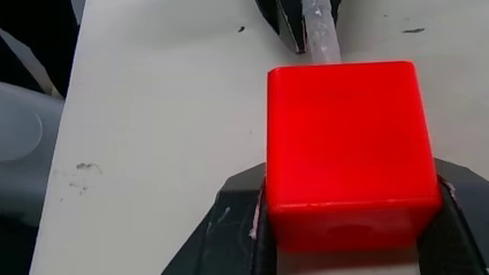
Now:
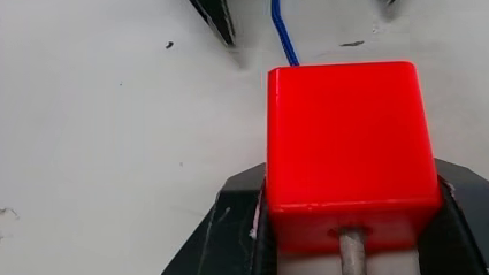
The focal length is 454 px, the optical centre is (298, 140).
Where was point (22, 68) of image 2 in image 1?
[108, 46]
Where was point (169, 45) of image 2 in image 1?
[241, 29]
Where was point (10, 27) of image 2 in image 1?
[99, 12]
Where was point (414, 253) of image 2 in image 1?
on the gripper
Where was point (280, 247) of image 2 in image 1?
on the gripper
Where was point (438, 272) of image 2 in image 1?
on the gripper
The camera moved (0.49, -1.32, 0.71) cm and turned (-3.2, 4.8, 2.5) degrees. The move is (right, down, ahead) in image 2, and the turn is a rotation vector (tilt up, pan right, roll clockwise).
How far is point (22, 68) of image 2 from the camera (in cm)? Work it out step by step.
Same point in image 1: (108, 46)
Lens distortion: small
Without the rotation = (108, 46) rotated by (3.2, -4.8, -2.5) degrees = (54, 25)
Disparity in y = 25 - 68 = -43 px
Pixels from centre = 25 - 140 = -115 px
Depth = (focal length * move down - pixels from centre * move ahead) / disparity = (454 * (-1.32) - (-115) * 0.71) / (-43) = (-599.28 - (-81.65)) / (-43) = -517.63 / (-43) = 12.0 cm
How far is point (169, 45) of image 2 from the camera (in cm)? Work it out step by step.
Same point in image 1: (241, 29)
Lens distortion: small
Without the rotation = (241, 29) rotated by (3.2, -4.8, -2.5) degrees = (195, 3)
Disparity in y = 3 - 45 = -42 px
Pixels from centre = 3 - 140 = -137 px
Depth = (focal length * move down - pixels from centre * move ahead) / disparity = (454 * (-1.32) - (-137) * 0.71) / (-42) = (-599.28 - (-97.27)) / (-42) = -502.01 / (-42) = 12.0 cm
